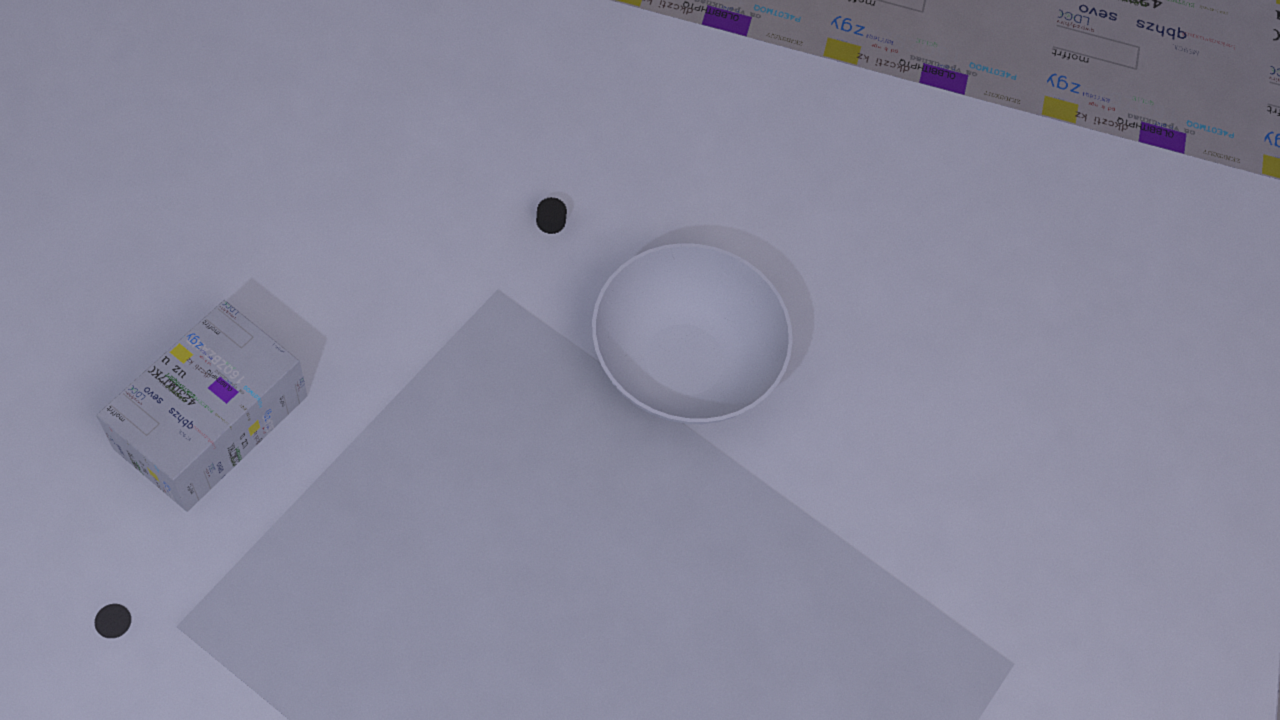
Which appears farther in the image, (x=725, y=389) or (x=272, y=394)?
(x=725, y=389)

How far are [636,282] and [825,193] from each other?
0.676ft

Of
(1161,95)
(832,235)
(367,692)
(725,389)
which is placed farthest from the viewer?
(1161,95)

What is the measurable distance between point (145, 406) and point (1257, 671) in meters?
0.851

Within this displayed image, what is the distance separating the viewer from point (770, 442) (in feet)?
4.045

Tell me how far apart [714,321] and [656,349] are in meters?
0.054

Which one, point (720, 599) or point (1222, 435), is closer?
point (720, 599)

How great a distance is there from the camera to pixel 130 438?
3.659 feet

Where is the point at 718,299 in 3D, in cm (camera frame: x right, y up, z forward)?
(6.3, 4.9, 126.4)

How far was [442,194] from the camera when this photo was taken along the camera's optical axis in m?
1.306

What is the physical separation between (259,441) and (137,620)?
0.159m

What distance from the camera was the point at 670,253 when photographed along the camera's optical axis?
1.243 meters

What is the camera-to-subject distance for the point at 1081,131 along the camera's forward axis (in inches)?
55.14

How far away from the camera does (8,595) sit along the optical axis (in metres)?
1.120

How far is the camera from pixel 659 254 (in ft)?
4.070

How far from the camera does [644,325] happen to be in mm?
1259

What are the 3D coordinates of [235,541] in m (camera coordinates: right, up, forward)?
(-0.298, -0.134, 1.154)
